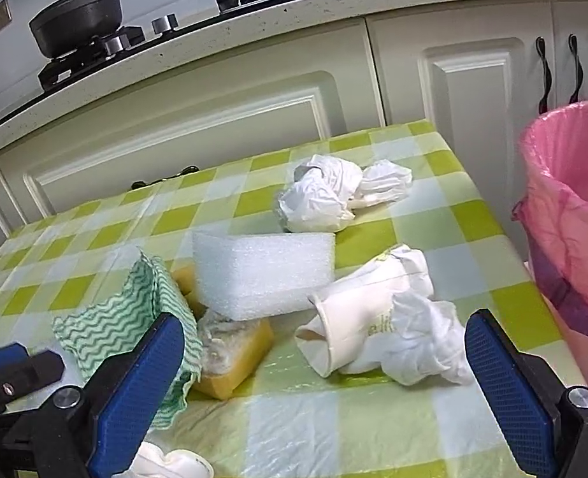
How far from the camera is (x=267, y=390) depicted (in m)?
0.247

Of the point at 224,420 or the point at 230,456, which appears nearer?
the point at 230,456

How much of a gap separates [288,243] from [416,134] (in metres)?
0.312

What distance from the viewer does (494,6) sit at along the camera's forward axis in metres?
0.433

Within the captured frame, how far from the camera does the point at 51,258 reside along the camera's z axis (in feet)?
1.663

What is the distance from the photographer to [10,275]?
51.0cm

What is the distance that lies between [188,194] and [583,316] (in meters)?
0.483

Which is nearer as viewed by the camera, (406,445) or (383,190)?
(406,445)

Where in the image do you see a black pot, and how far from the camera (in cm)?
(81, 14), 65.7 cm

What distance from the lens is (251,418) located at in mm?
232

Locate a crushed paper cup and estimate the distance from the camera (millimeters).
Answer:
(361, 310), 226 millimeters

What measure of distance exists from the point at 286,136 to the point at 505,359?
0.531 m

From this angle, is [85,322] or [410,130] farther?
[410,130]

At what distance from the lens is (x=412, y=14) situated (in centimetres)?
45.6

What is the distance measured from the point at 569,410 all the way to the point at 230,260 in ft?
0.674

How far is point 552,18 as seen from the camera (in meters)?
0.429

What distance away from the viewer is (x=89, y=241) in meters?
0.511

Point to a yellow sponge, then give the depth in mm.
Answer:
[238,366], 244 mm

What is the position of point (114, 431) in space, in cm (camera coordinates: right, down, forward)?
(-4.2, 4.5, 7.6)

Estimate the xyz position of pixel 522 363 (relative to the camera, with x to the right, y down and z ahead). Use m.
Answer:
(0.054, 0.031, 0.080)
